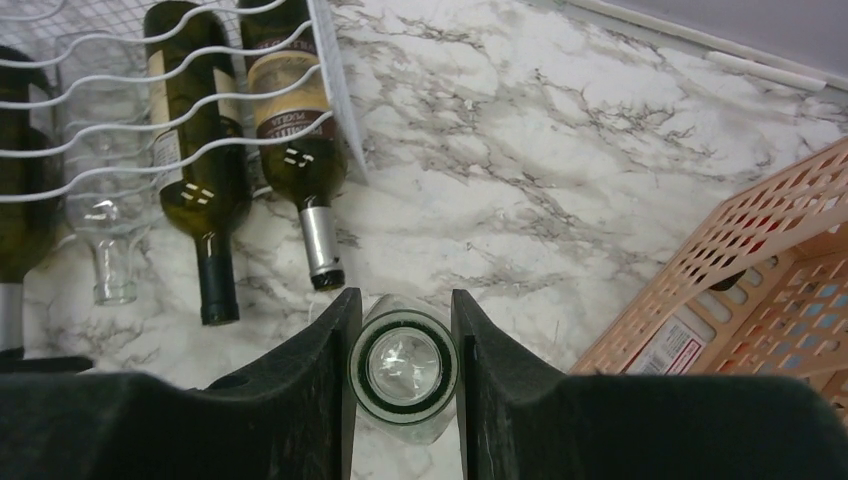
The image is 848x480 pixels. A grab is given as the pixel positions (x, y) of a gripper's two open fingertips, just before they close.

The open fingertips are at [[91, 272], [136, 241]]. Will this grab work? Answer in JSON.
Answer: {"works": true}

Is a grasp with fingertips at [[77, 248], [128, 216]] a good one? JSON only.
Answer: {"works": false, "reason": "misses"}

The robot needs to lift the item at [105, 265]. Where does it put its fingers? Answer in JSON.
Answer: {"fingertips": [[92, 305], [155, 259]]}

